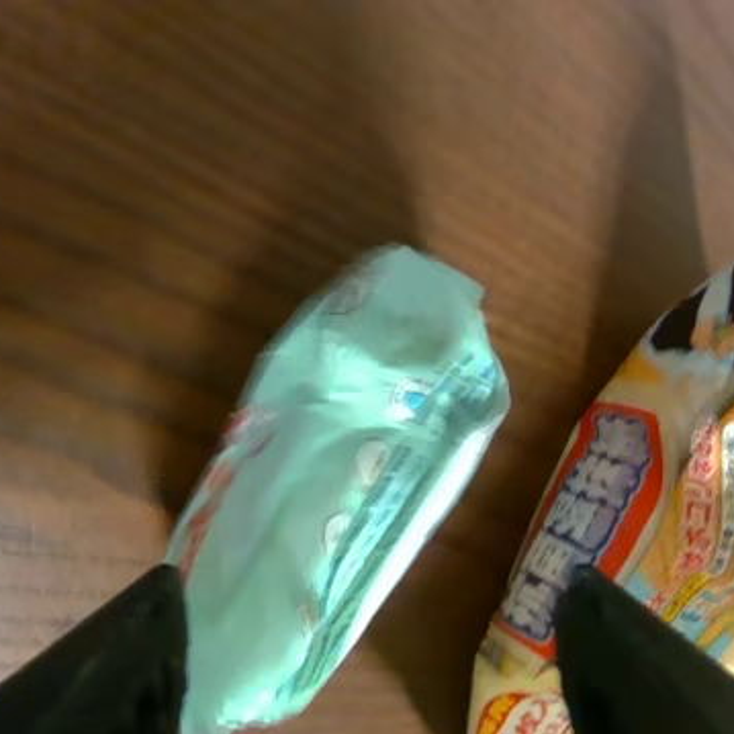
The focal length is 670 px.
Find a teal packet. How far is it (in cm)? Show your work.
Location: (373, 405)
Opposite edges: (226, 434), (408, 563)
Span in pixels = √((408 − 226)² + (563 − 434)²) = 223 px
Real span ≈ 4.5 cm
Distance from the camera = focal length × real span / span in pixels = 670 × 4.5 / 223 = 13.5 cm
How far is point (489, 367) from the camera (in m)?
0.133
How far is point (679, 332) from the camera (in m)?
0.191
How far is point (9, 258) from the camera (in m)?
0.133
